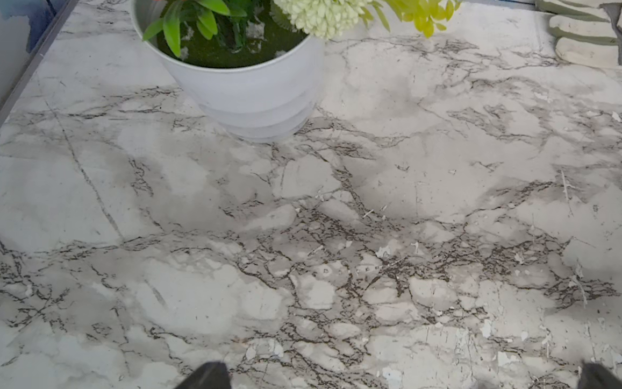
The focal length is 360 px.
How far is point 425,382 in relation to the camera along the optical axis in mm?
263

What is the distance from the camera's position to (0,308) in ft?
1.058

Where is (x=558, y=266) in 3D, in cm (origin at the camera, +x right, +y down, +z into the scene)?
(21.4, 6.0, 27.8)

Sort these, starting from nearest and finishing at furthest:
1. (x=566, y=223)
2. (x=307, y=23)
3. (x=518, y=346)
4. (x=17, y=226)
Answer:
(x=307, y=23) < (x=518, y=346) < (x=566, y=223) < (x=17, y=226)

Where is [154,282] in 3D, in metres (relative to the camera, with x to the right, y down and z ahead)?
(-0.113, 0.061, 0.316)

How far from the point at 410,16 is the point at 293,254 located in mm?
198

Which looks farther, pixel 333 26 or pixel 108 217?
pixel 108 217

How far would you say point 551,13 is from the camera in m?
0.384

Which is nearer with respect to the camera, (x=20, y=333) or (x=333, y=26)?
(x=333, y=26)

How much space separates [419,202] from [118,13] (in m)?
0.367

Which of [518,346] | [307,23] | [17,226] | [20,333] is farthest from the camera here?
[17,226]

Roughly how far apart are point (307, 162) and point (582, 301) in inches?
10.44

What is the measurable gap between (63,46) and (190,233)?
0.779 feet

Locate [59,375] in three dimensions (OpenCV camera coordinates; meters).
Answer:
(-0.163, 0.113, 0.300)

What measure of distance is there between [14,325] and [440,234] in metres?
0.318

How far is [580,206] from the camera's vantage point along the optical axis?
293mm

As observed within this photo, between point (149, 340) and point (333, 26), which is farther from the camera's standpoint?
point (149, 340)

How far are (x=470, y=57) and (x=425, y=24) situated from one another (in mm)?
152

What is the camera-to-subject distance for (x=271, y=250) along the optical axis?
314 millimetres

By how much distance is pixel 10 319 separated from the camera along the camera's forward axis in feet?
1.044

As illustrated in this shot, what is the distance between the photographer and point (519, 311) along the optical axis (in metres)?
0.270

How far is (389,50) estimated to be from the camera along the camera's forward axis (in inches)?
15.09

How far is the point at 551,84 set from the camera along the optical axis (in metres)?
0.345
